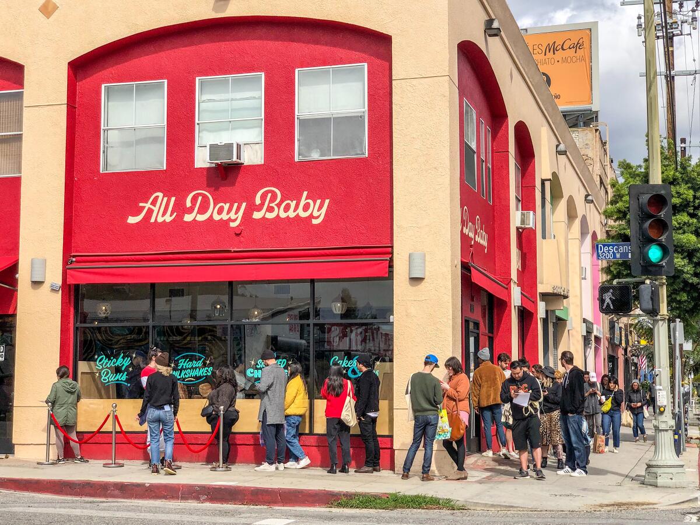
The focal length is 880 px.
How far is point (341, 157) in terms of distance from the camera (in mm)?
15203

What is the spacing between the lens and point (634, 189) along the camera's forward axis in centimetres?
1275

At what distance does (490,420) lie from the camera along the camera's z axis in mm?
16094

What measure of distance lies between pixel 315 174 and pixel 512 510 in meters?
6.89

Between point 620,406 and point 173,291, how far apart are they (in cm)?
1117

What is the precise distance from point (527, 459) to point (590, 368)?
2029cm

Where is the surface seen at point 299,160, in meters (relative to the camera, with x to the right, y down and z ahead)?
(-0.88, -1.79, 15.38)

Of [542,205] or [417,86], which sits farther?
[542,205]

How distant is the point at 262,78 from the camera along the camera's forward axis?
1572 centimetres

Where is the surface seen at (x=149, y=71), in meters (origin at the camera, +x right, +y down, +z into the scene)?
(-3.70, -3.52, 16.25)

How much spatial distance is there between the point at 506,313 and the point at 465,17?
6820 mm

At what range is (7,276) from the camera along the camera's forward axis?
1612 cm

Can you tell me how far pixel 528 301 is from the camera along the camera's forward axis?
2234 centimetres

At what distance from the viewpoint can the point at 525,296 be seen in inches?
875

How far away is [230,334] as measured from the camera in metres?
15.4

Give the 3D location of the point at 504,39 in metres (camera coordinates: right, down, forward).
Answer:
(3.38, -4.88, 19.33)

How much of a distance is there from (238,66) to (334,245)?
3.75 metres

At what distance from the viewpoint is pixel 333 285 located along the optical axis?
49.8 feet

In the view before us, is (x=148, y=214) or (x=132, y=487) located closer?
(x=132, y=487)

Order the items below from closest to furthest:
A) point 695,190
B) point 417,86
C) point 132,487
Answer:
point 132,487 < point 417,86 < point 695,190

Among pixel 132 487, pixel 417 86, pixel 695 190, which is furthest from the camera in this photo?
pixel 695 190

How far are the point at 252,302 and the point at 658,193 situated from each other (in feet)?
22.8

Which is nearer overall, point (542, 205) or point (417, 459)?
point (417, 459)
